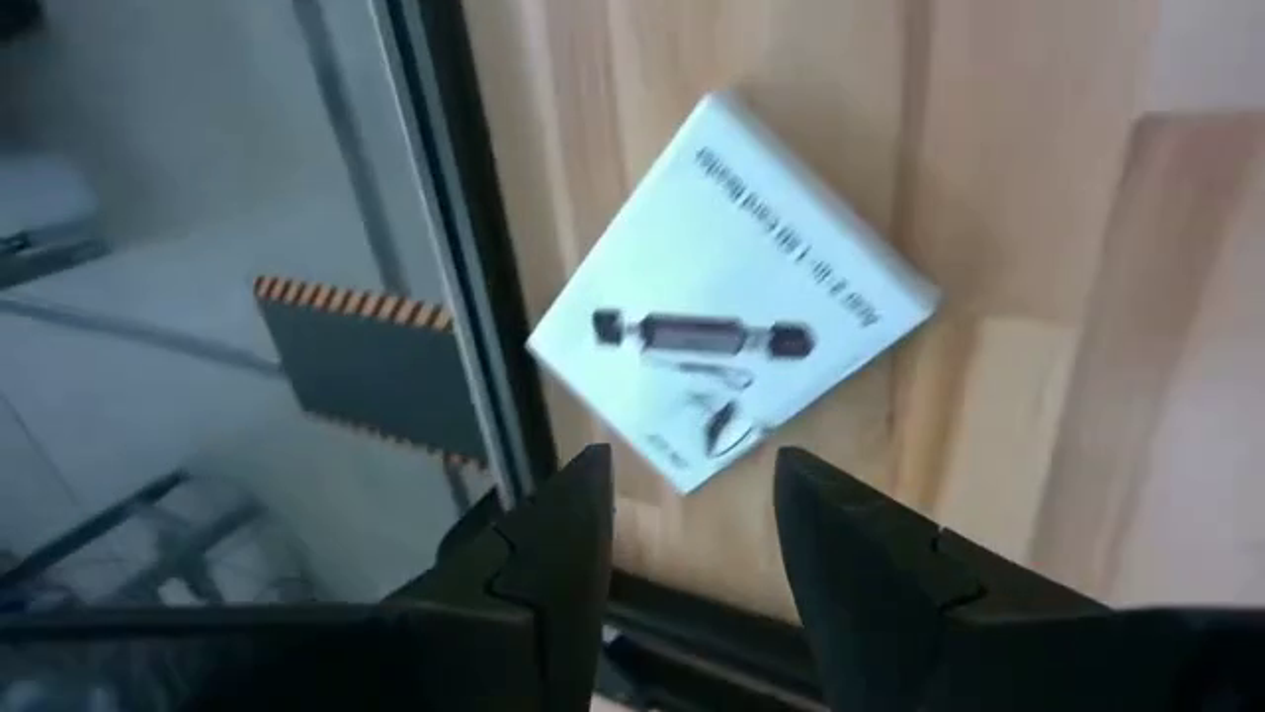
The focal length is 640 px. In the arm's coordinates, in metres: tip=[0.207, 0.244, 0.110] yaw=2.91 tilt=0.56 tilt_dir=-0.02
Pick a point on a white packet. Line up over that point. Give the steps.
White packet: at (732, 293)
Going straight down, the gripper lands at: (842, 309)
Gap right in the picture ≈ -0.033 m
Gap up in the picture ≈ -0.001 m
Picture right, in the arm's axes = (cos(yaw), sin(yaw)) = (cos(2.91), sin(2.91)) = (-0.973, 0.230)
Picture up, in the arm's axes = (-sin(yaw), cos(yaw)) = (-0.230, -0.973)
Move = gap right × picture right + gap up × picture up = -0.033 × (-0.973, 0.230) + (-0.001) × (-0.230, -0.973) = (0.032, -0.007) m
New position = tip + move = (0.207, 0.244) + (0.032, -0.007) = (0.239, 0.237) m
Length of the move = √(0.032² + (-0.007)²) = 0.033 m
Already lined up (within 0.02 m)? 0.033 ≥ 0.02, so no
